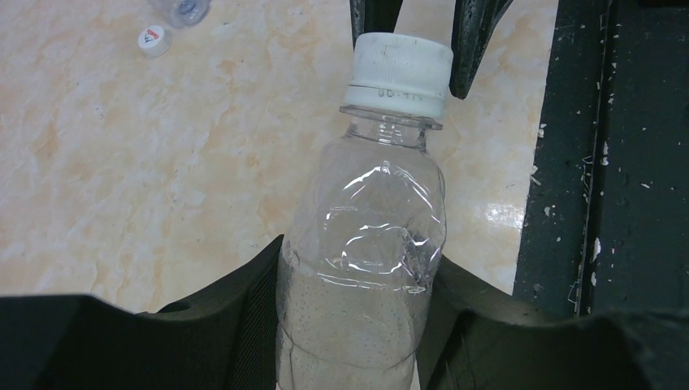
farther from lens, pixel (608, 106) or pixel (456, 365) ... pixel (608, 106)
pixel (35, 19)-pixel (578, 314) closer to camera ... pixel (578, 314)
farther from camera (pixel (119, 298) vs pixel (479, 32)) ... pixel (119, 298)
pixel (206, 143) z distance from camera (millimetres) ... 308
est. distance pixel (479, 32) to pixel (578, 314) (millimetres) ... 186
